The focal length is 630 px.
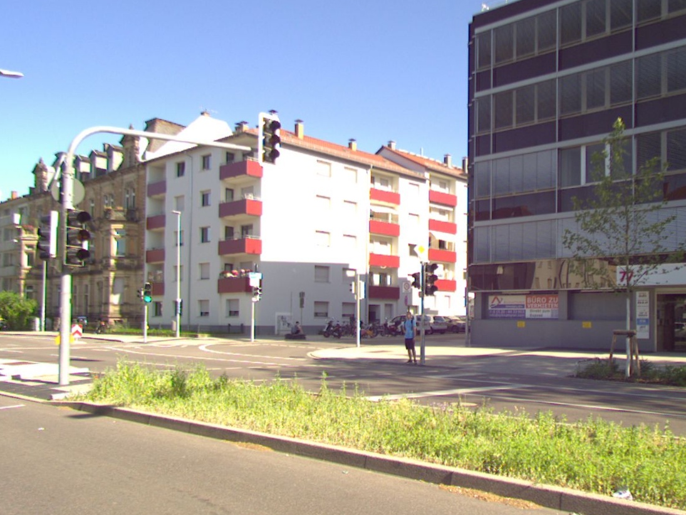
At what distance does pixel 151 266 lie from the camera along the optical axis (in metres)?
55.6

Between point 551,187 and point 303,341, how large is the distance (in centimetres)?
1920

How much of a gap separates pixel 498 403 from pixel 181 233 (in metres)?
44.4

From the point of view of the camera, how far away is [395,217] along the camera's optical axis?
55.9 m

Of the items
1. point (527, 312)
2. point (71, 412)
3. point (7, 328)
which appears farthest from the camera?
point (7, 328)

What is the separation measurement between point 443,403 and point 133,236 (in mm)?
50412

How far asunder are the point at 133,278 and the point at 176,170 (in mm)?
10142

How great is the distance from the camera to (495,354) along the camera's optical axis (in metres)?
26.8

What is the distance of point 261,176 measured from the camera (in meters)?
47.2

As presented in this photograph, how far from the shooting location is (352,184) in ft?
175

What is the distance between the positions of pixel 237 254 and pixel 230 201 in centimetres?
538

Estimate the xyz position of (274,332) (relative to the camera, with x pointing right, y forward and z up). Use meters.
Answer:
(-4.96, 46.88, -5.41)

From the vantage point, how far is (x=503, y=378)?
17.3 meters

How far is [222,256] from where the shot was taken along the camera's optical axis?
47732mm

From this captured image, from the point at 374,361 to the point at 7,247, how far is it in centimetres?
6341

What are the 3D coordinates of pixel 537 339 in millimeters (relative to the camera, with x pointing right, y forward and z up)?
(9375, 29035, -3818)

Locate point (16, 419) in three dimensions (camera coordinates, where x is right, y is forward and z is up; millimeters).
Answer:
(-4721, 9653, -2318)

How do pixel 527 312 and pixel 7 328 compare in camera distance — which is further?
pixel 7 328

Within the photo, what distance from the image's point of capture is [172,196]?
2101 inches

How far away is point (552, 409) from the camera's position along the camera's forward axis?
32.6ft

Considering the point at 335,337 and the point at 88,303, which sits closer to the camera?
the point at 335,337

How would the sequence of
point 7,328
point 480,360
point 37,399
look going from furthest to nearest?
1. point 7,328
2. point 480,360
3. point 37,399

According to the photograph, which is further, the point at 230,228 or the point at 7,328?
the point at 7,328
